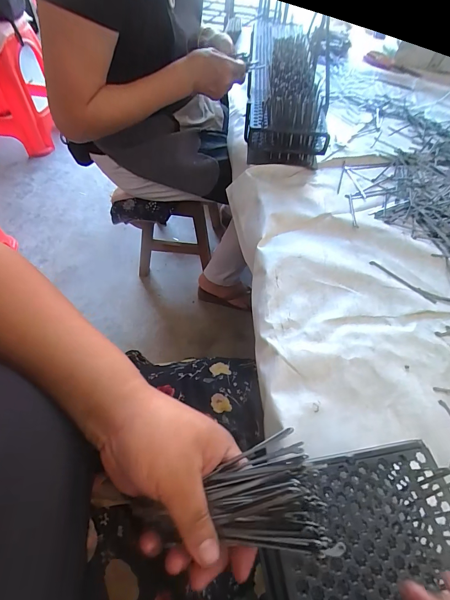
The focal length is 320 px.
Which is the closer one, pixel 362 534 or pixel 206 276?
pixel 362 534

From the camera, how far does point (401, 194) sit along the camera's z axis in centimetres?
61.3

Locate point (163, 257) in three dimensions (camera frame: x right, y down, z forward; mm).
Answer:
(-207, -142, 1075)

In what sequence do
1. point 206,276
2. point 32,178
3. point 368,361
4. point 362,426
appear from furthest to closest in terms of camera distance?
point 32,178 → point 206,276 → point 368,361 → point 362,426

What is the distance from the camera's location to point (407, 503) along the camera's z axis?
0.789ft

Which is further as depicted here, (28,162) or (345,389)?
(28,162)

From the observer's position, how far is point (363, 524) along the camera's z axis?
0.230m

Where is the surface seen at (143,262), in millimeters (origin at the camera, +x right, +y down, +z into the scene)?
(-277, -127, 1084)

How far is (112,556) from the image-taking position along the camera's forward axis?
0.697ft

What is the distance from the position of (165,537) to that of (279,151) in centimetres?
62.7

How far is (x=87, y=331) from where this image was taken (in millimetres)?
264

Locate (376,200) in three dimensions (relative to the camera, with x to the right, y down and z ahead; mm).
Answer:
(286, -187, 600)

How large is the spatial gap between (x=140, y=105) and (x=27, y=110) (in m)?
1.033

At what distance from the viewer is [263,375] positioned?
1.323 ft

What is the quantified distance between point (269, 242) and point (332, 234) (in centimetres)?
10.8

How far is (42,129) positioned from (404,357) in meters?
1.566

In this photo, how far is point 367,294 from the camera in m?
0.470

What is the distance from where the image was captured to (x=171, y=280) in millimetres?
1151

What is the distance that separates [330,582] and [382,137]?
0.852 meters

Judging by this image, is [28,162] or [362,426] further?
[28,162]

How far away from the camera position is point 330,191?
1.978 ft

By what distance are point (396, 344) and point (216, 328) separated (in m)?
0.688

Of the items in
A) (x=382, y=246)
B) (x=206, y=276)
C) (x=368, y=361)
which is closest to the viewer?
(x=368, y=361)
